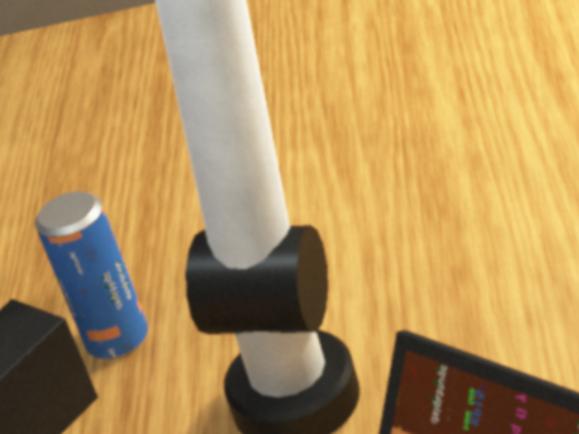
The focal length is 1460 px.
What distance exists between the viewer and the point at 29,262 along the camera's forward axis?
4.242 feet

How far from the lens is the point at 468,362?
2.581 ft

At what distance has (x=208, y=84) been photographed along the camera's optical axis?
915 mm

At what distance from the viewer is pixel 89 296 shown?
1116 millimetres

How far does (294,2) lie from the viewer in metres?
1.565

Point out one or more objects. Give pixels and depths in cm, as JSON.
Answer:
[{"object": "box", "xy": [3, 395], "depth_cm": 104.6}, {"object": "can", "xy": [92, 274], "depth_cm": 110.5}]

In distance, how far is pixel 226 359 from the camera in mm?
1129

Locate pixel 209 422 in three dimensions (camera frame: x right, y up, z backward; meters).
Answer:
(-0.059, -0.151, -1.078)

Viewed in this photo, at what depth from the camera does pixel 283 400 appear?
1.027 meters

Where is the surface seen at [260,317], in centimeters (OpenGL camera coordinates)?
(-1.9, -6.7, -97.4)

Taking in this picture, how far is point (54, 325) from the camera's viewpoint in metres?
1.074
